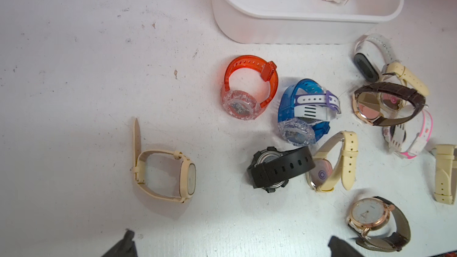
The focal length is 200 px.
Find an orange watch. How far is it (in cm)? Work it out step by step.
Pixel: (242, 106)
Edge pixels: (242, 119), (256, 56)
Apparent span = √((256 - 242)² + (119 - 56)²) = 65 px
True span ≈ 7.7 cm
Distance from the camera = focal length · true span / apparent span = 200 · 7.7 / 65 = 23.7 cm
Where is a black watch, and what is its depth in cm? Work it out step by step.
Pixel: (276, 166)
Edge pixels: (251, 178), (309, 151)
Apparent span = √((309 - 251)² + (178 - 151)²) = 64 px
True span ≈ 5.9 cm
Distance from the camera = focal length · true span / apparent span = 200 · 5.9 / 64 = 18.4 cm
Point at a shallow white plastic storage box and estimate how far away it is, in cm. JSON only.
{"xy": [272, 1], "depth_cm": 28.7}
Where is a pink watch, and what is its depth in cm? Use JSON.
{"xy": [394, 133], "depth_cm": 27.3}
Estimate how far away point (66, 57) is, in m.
0.215
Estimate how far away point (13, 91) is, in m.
0.199
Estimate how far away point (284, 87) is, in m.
0.266
